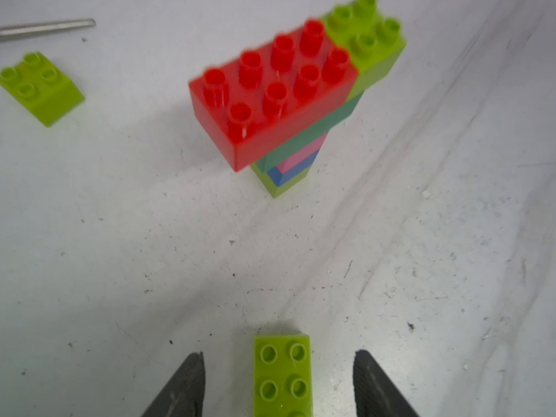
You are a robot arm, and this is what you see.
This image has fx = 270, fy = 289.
Question: How far is the long lime-green plastic brick at 359,28 from me, looking through this camera?
Answer: About 4.1 in.

Question: Describe the move, relative to the hand, that would put the fingertips at the lime-green studded plastic brick at 33,81.
Answer: About 5.5 in left, 3.2 in up and 4.3 in forward.

Question: vertical distance from gripper axis to the long lime-green plastic brick at 359,28 (tool frame)?
Answer: Should be 4.0 in up.

Question: Tell me the sideways distance I'd have to cover to line up with the long lime-green plastic brick at 359,28.
Answer: It's 1.3 in right.

